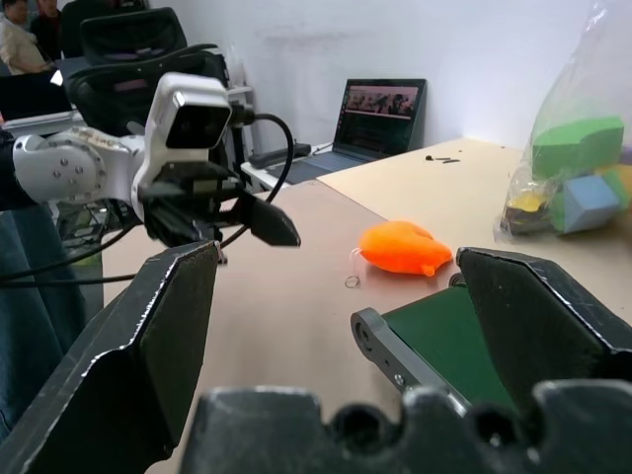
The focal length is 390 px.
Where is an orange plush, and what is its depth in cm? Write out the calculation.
Pixel: (398, 247)
Endpoints: (361, 243), (450, 253)
Apparent size = √((450 - 361)² + (253 - 243)²) = 90 px
Physical size ≈ 9.7 cm
Distance from the camera = focal length · physical size / apparent size = 390 · 9.7 / 90 = 42.0 cm
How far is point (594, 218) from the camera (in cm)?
43.0
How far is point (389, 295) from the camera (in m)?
0.400
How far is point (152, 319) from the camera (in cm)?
6.1
